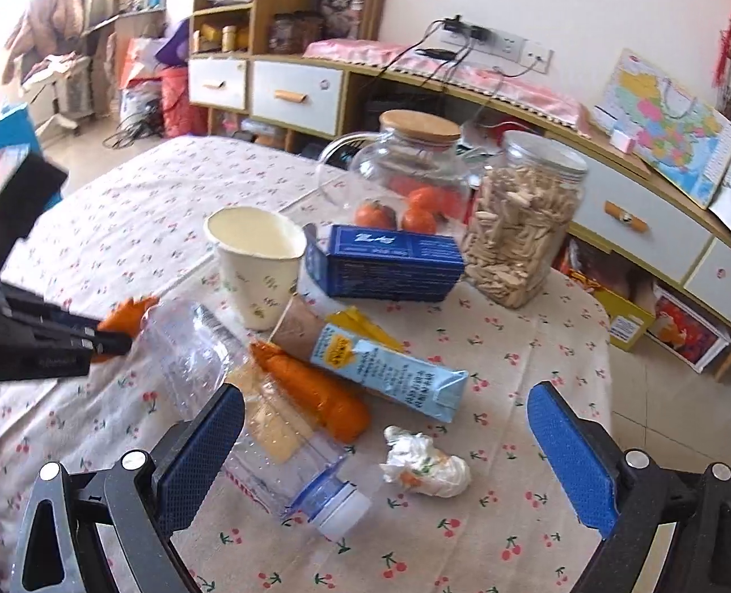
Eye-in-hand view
From this vantage point, how far off is pixel x=480, y=280, in centimeters? Answer in a sentence.
=> The depth is 33.0 cm.
Estimate the camera's range to pixel x=170, y=295. [centimeters] Answer in a sentence.
=> Pixel x=170, y=295 sits about 27.9 cm away.
Estimate depth: pixel x=185, y=86. [centimeters] Answer in a sentence.
=> Its depth is about 119.2 cm.
